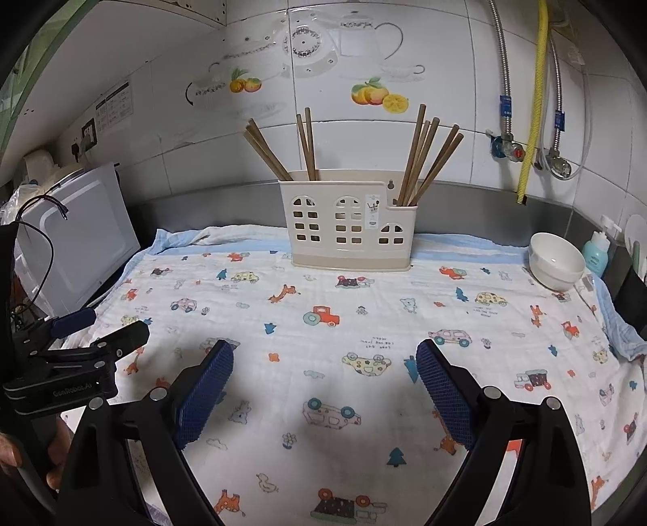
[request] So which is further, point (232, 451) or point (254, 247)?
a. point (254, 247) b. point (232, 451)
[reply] a
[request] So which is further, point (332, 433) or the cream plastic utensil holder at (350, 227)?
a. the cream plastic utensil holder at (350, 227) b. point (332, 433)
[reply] a
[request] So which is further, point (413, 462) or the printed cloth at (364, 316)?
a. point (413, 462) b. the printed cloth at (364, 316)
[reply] b
